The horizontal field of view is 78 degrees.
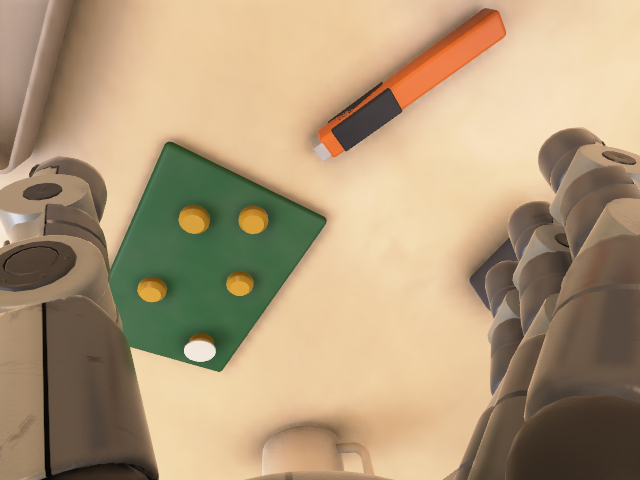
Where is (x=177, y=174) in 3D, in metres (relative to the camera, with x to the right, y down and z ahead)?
(-0.099, -0.045, 0.275)

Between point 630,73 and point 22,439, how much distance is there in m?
0.38

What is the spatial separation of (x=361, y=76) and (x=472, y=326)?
10.99 inches

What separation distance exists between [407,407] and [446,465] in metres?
0.17

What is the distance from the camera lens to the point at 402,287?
0.37 m

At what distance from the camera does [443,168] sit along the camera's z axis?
0.30 m

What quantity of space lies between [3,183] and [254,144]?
174 mm

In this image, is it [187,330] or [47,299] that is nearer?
[47,299]

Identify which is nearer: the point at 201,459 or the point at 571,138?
the point at 571,138

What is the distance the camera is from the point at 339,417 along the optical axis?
472 millimetres

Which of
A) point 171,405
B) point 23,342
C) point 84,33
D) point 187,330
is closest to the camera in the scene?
point 23,342

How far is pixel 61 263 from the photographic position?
94 millimetres

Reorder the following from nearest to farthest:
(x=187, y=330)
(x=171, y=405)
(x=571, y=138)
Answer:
(x=571, y=138)
(x=187, y=330)
(x=171, y=405)

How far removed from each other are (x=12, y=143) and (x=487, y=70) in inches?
12.44

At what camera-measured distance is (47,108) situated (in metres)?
0.25

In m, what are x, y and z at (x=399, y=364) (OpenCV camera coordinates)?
(0.086, 0.135, 0.430)

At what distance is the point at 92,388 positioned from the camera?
72mm

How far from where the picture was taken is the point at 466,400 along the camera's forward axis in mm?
483

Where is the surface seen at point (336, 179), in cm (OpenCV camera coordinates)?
(1.2, -4.6, 30.0)

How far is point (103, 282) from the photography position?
0.327 ft

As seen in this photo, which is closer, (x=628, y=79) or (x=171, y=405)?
(x=628, y=79)

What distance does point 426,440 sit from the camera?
52.4 centimetres

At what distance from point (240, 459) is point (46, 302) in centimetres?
49.1
